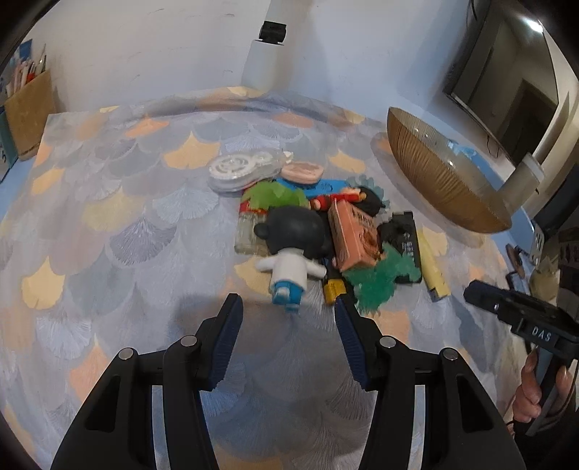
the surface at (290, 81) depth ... 31.6 centimeters
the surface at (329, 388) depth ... 11.2 centimeters
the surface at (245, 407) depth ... 9.6 centimeters
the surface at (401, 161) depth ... 25.0 centimeters
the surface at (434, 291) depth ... 17.3 centimeters
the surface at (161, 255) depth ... 13.4 centimeters
